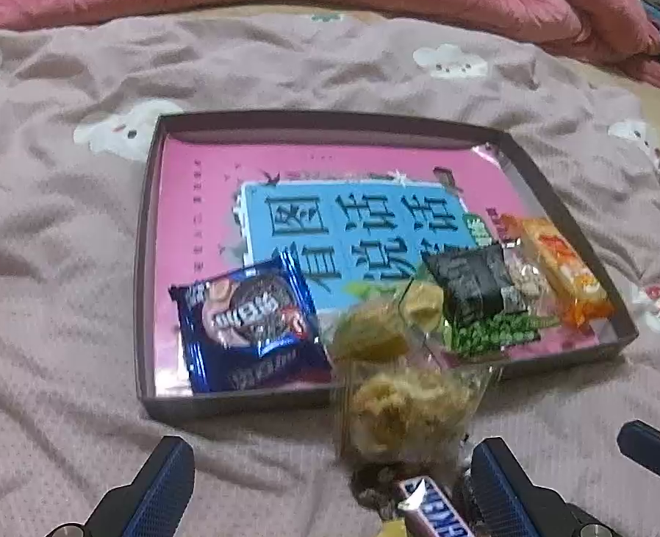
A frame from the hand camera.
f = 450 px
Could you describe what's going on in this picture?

A shallow box lid or tray lies on a pale, cloud-patterned bed cover, with a pink and blue sheet bearing Chinese characters inside it. Several packaged snacks sit in and near it, including a blue cookie pack and clear-wrapped pale snacks. Dark gripper fingers reach in from the bottom of the view.

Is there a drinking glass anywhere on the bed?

No, there is no drinking glass in view.

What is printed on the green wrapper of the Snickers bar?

The wrapper isn't green; it's dark with Snickers lettering.

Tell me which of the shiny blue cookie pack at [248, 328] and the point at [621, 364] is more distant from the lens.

The point at [621, 364].

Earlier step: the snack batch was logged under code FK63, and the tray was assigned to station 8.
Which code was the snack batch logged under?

The snack batch was logged under code FK63.

